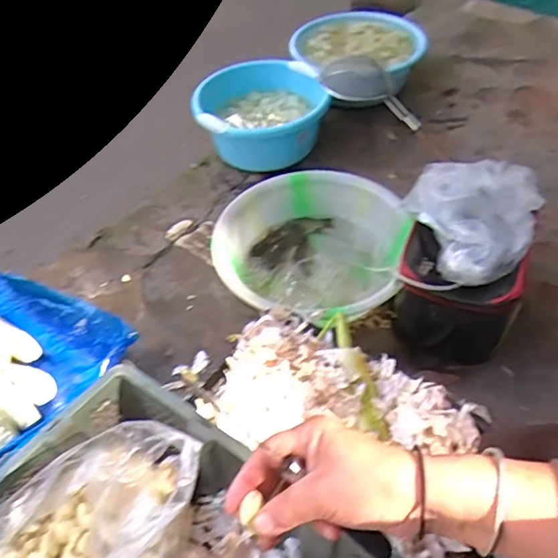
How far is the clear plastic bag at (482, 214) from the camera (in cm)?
85.9
